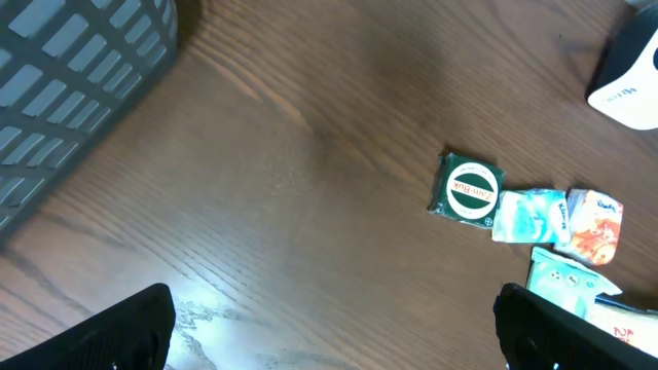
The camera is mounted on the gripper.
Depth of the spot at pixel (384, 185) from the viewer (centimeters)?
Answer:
34.5cm
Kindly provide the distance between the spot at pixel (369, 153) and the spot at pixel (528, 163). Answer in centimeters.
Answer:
18.4cm
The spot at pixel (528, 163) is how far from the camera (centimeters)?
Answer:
37.2cm
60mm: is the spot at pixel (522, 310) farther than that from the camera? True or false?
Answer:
true
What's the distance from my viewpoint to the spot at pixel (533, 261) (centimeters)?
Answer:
36.1cm
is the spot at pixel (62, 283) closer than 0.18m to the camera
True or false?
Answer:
false
